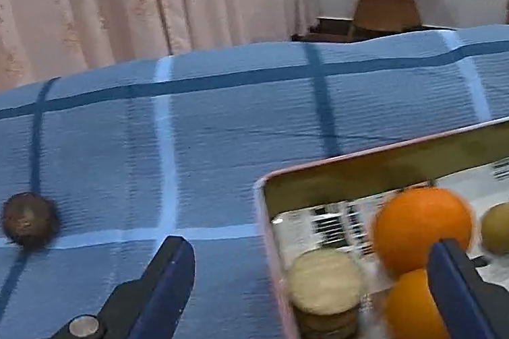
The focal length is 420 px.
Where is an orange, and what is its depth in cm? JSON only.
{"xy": [414, 220], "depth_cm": 16.5}
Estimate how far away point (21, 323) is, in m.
0.167
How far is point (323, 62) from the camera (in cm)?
27.6
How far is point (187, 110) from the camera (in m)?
0.262
